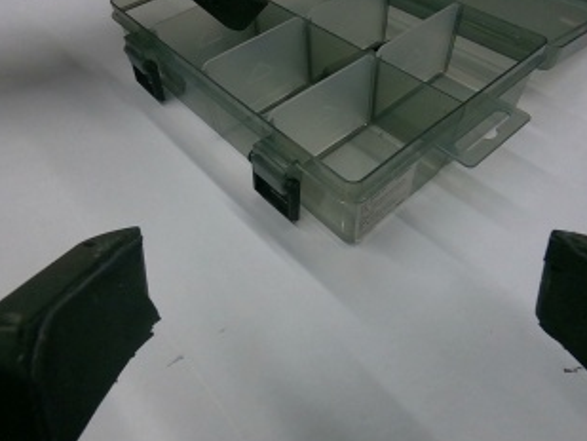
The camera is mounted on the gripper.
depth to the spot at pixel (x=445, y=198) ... 0.186 metres
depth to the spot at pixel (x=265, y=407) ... 0.140 metres
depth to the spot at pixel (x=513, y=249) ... 0.168 metres
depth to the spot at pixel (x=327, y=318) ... 0.157 metres
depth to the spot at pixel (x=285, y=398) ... 0.141 metres
